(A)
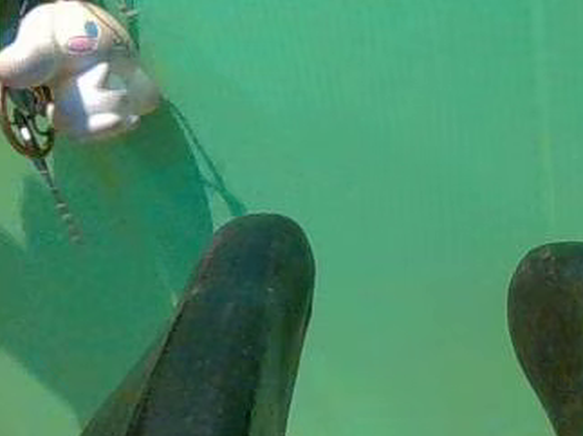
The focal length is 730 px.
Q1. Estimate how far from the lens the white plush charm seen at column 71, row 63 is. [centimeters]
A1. Its depth is about 19.9 centimetres.

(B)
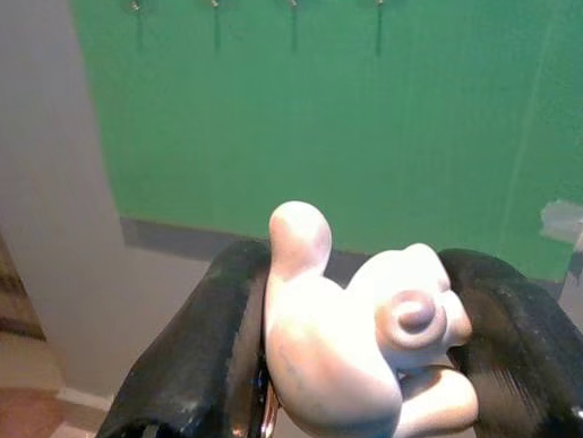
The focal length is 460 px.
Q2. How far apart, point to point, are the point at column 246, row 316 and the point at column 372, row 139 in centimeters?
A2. Estimated: 46.4 centimetres.

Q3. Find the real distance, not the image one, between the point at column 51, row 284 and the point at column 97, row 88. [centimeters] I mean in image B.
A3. Best guess: 42.7 centimetres.

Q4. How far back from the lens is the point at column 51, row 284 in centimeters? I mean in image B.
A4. Roughly 86.4 centimetres from the viewpoint.

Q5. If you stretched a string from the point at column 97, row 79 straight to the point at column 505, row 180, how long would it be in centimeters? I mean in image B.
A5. It comes to 51.2 centimetres.

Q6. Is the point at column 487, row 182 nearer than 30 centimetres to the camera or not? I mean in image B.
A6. no

